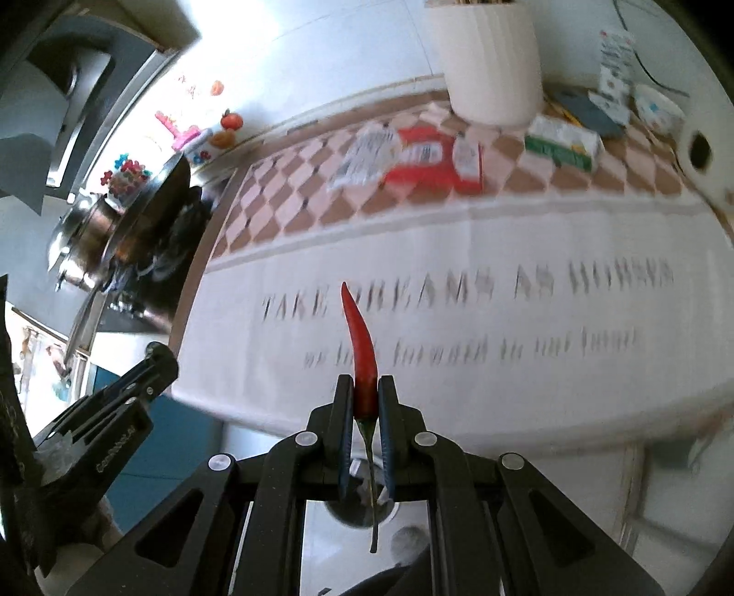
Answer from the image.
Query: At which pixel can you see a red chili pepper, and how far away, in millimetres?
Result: [360, 349], 130 millimetres
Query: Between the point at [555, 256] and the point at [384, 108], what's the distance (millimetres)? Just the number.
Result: 410
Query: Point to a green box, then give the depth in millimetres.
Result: [562, 147], 240 millimetres
